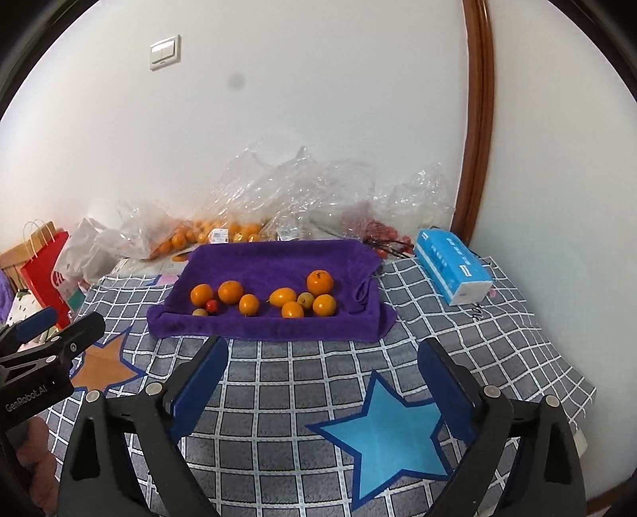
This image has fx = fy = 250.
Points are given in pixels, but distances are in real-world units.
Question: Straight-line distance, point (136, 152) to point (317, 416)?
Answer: 722 mm.

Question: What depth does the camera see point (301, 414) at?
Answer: 239 mm.

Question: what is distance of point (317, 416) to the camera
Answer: 238 mm.

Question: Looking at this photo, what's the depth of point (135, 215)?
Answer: 383 mm.

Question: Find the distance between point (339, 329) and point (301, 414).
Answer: 124 mm.

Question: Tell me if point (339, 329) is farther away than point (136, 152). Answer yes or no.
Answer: No.

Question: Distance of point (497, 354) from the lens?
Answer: 278 mm.

